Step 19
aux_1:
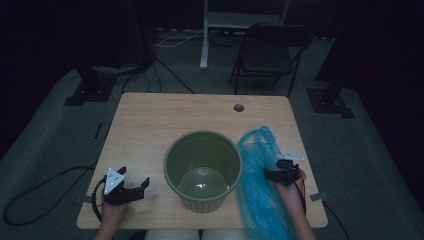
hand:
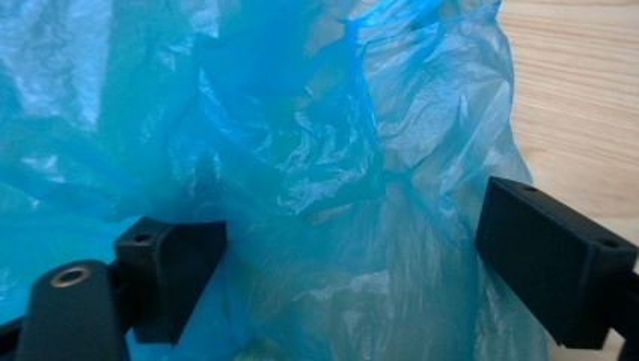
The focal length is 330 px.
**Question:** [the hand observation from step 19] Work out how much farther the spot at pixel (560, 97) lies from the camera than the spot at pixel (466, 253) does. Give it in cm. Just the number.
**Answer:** 4

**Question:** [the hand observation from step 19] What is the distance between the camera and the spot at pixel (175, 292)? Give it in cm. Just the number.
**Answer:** 7

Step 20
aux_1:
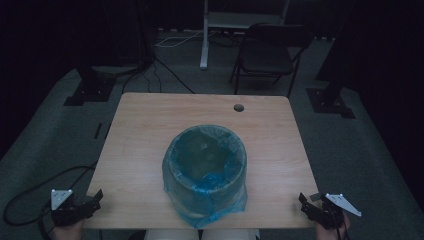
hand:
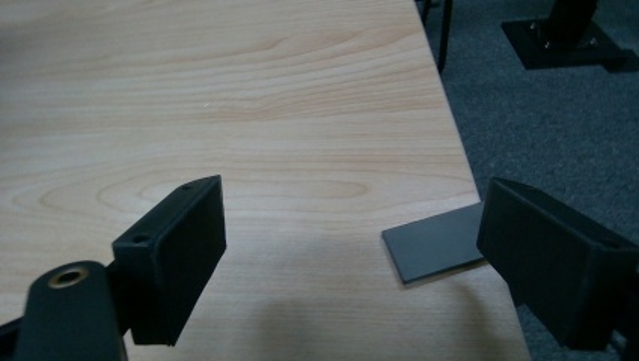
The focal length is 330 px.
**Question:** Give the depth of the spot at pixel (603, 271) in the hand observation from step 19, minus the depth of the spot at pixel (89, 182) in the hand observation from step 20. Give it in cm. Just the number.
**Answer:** -10

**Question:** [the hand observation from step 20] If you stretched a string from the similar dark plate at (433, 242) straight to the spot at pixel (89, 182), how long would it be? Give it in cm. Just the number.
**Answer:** 16

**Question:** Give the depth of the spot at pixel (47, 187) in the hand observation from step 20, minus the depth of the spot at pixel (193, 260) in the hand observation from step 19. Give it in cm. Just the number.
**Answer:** 8

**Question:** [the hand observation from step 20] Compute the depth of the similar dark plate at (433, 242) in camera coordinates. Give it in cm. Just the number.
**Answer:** 12

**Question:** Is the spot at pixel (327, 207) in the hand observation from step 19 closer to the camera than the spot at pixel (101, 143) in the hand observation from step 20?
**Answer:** Yes

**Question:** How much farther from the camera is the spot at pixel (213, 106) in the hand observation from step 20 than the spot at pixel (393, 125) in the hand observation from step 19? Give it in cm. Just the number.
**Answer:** 7

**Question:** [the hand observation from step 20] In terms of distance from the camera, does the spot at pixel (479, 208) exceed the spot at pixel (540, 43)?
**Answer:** No

